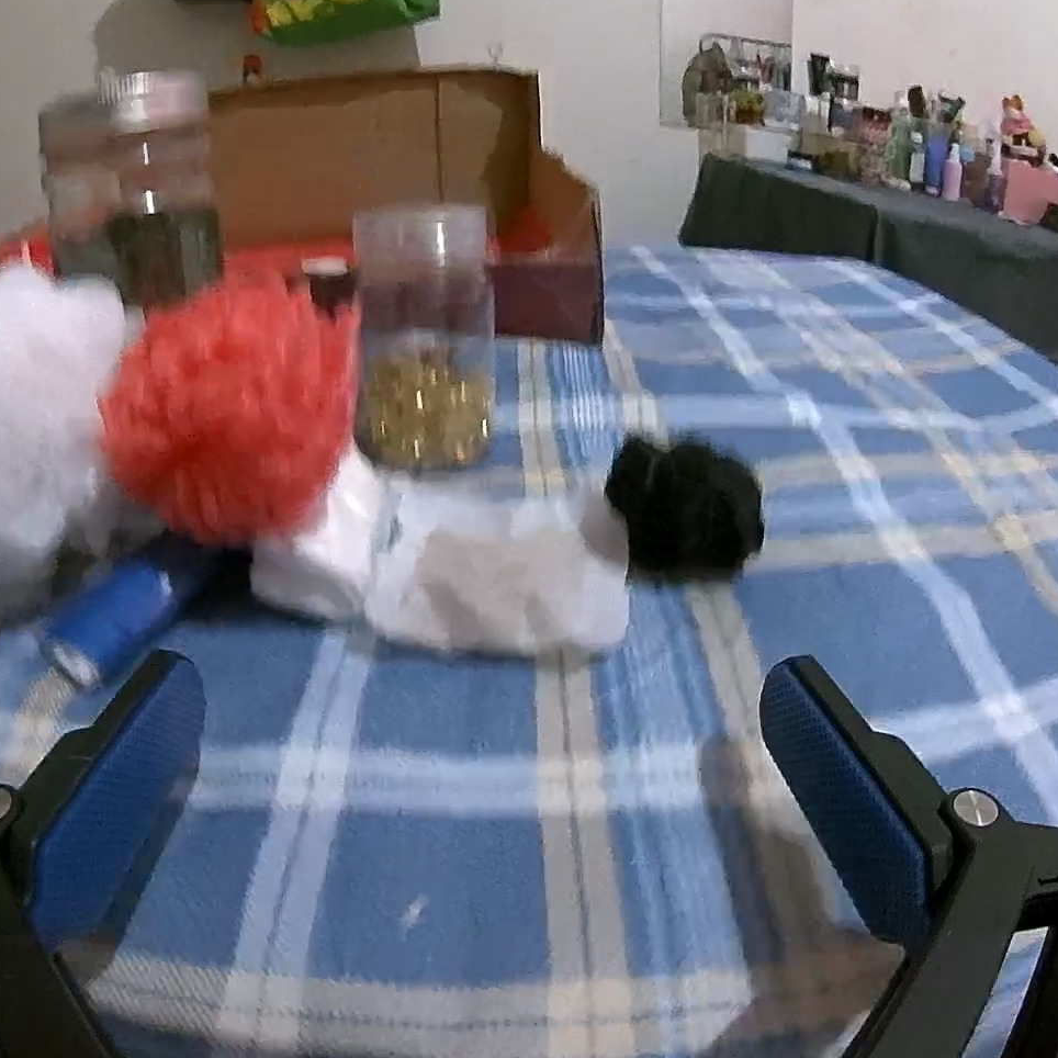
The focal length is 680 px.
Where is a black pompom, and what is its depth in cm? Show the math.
Pixel: (688, 508)
Endpoints: (610, 507), (762, 507)
Size in pixels = 762 - 610 = 152 px
Real size ≈ 3.7 cm
Distance = focal length * real size / size in pixels = 680 * 3.7 / 152 = 16.6 cm
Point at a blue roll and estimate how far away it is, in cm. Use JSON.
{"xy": [121, 612], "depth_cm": 13.7}
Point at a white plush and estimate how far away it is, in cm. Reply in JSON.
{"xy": [484, 580], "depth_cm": 14.5}
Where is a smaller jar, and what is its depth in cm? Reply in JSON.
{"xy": [424, 339], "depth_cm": 19.5}
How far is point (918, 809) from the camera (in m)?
0.061
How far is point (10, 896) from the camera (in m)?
0.046
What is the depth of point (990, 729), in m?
0.108
